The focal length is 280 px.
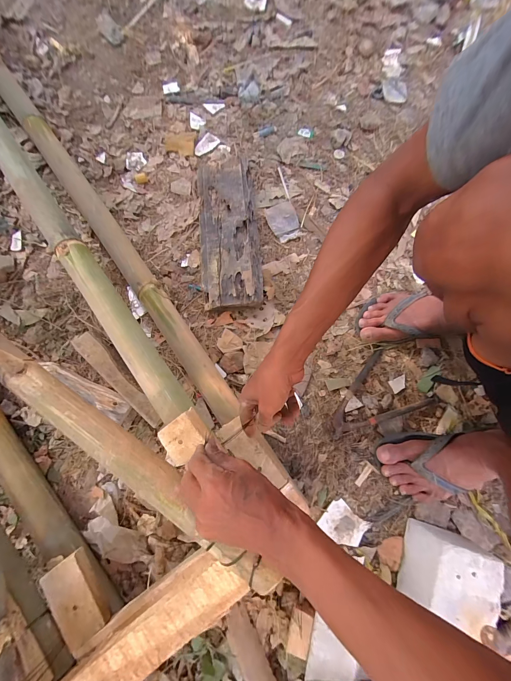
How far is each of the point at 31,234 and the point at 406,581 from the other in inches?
42.65

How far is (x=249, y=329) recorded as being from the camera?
61.9 cm

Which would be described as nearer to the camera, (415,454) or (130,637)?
(130,637)

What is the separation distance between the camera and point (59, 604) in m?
0.438

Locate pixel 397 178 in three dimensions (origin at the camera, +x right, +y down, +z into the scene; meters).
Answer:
(0.159, -0.181, 0.315)

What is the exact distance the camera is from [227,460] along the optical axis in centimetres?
34.4

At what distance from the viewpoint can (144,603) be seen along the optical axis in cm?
42.9

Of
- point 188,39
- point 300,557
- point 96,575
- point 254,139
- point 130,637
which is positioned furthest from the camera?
point 188,39

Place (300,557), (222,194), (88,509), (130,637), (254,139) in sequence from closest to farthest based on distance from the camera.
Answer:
1. (300,557)
2. (130,637)
3. (88,509)
4. (222,194)
5. (254,139)

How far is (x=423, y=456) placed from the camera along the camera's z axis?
50.9 cm

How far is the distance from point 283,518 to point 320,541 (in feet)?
0.137

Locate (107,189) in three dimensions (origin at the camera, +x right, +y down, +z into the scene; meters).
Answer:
(-0.392, -0.401, 0.749)

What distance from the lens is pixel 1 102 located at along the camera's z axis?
0.791 meters

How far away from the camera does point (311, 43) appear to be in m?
0.846

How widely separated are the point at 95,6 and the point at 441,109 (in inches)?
48.99

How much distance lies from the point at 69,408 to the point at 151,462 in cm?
14.9

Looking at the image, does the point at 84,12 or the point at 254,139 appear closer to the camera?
the point at 254,139

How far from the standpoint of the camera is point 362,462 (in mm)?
551

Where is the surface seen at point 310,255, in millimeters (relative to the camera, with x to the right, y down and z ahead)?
(131, -203, 677)

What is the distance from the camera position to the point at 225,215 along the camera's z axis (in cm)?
65.9

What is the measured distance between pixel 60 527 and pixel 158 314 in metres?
0.422

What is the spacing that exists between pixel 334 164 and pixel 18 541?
1.088 metres

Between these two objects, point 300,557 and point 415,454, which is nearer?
point 300,557
